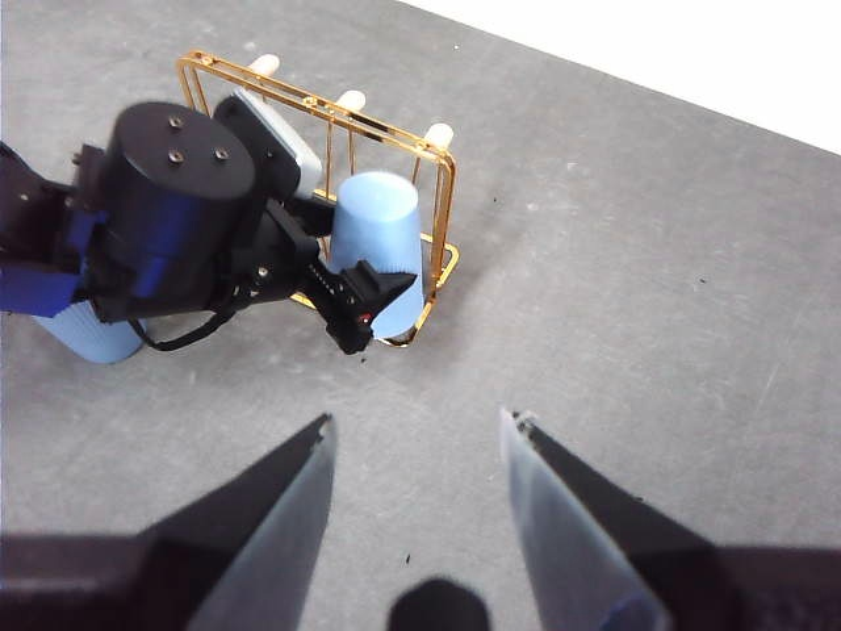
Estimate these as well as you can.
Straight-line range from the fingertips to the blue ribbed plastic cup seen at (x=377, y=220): 25.5 cm.
